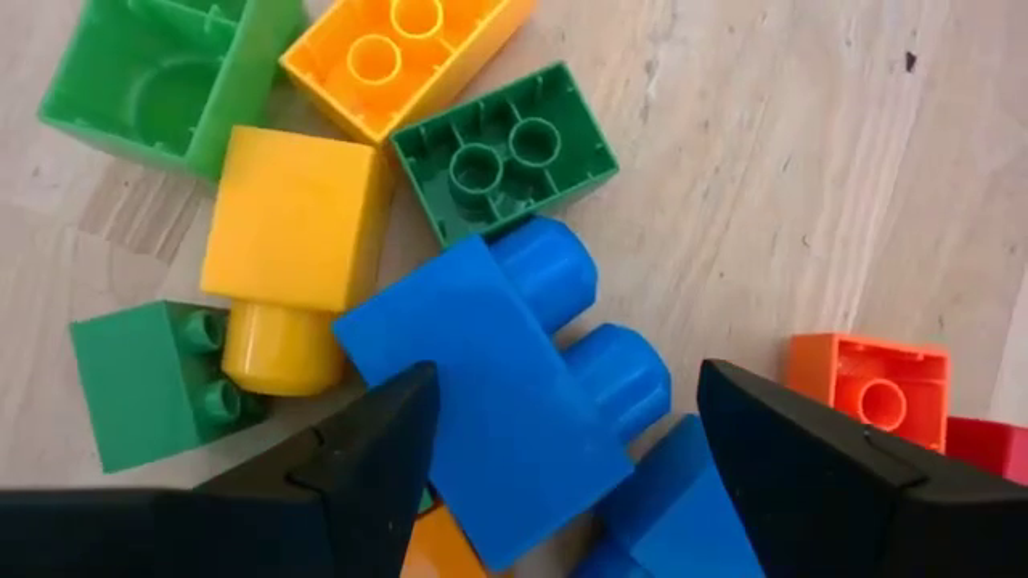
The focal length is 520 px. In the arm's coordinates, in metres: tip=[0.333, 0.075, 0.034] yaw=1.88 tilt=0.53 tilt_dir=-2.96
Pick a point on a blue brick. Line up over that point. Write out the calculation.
Blue brick: at (481, 386)
Where the gripper would land: (562, 380)
Gap right in the image ≈ -0.018 m
Gap up in the image ≈ -0.001 m
Image right, in the arm's axes = (cos(yaw), sin(yaw)) = (cos(1.88), sin(1.88)) = (-0.304, 0.953)
Image up, in the arm's axes = (-sin(yaw), cos(yaw)) = (-0.953, -0.304)
Move = gap right * image right + gap up * image up = -0.018 * (-0.304, 0.953) + (-0.001) * (-0.953, -0.304) = (0.006, -0.017) m
Target = tip + move = (0.333, 0.075) + (0.006, -0.017) = (0.339, 0.058) m
Length of the move = sqrt(0.006^2 + (-0.017)^2) = 0.018 m
Lined up before moving (within 0.02 m)? 0.018 < 0.02, so yes
